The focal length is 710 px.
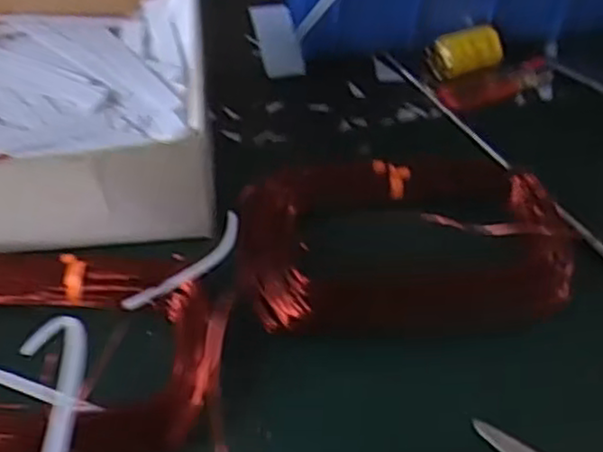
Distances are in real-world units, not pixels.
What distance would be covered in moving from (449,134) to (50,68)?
25.9 cm

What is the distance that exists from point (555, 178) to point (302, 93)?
0.232 metres

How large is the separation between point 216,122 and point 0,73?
138 millimetres

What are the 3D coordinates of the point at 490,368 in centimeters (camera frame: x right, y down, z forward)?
(10.7, 8.0, 39.7)

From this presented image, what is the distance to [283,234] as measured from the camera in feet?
1.331

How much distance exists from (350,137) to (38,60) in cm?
20.5

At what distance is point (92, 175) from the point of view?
0.355 meters

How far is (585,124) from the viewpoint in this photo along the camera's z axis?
0.564 meters

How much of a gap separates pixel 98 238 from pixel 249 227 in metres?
0.084

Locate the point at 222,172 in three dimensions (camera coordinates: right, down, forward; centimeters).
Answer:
(-5.0, -3.4, 44.4)

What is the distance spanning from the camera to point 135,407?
0.327 metres

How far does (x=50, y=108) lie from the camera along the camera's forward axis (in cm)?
42.1

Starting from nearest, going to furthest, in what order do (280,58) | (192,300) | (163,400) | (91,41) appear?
(163,400), (192,300), (91,41), (280,58)

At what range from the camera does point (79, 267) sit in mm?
377

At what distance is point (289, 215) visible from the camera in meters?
0.408

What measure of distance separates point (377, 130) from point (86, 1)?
0.697 ft

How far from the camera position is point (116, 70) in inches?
17.37

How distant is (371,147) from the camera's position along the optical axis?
462mm

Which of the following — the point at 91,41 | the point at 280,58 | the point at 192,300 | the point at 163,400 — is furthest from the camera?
the point at 280,58

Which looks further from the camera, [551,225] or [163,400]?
[551,225]

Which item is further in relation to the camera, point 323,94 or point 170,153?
point 323,94

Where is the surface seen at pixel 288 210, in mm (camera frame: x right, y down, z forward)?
(-7, -9, 408)

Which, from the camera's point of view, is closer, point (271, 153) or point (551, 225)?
point (551, 225)
